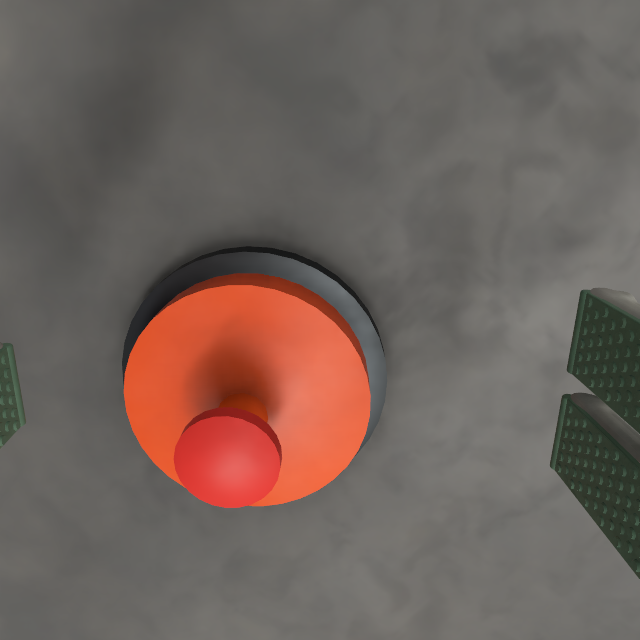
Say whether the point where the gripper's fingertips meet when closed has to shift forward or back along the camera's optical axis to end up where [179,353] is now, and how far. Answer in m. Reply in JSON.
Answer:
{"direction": "forward", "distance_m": 0.044}

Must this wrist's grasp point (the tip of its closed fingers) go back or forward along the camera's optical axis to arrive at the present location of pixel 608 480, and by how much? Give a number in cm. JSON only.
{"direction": "back", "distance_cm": 2.1}

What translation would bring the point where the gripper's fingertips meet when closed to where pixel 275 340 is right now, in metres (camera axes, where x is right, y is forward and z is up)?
(-0.010, 0.041, 0.011)

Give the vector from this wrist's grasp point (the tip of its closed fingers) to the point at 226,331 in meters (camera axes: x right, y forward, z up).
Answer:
(-0.028, 0.041, 0.015)

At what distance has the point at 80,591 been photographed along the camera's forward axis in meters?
0.309

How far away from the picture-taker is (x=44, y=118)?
22.6 centimetres

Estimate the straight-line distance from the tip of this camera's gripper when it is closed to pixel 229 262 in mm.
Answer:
77

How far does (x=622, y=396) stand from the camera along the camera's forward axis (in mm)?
148

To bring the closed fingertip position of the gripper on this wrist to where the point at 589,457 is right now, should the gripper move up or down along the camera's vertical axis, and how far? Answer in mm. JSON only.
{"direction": "down", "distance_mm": 20}

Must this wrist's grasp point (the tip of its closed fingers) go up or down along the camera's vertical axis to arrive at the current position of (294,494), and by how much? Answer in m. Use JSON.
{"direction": "down", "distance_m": 0.055}

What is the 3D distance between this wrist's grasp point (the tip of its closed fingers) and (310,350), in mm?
44

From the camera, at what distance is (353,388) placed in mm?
226

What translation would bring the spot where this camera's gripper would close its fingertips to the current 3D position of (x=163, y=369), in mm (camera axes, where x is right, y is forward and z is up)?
(-54, 47, 0)

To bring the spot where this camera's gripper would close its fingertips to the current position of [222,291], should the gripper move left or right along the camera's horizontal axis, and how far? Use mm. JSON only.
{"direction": "left", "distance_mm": 30}

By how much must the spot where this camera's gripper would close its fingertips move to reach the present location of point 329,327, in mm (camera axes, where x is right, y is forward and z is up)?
(10, 44, 16)

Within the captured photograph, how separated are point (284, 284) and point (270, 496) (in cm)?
9.1

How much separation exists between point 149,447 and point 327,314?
9.4 cm

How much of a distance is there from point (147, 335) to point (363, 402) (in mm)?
89

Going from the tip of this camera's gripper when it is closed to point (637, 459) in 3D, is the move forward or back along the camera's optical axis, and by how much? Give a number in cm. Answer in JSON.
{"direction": "back", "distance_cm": 2.9}

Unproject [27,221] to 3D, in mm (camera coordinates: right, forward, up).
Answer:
(-123, 241, 41)
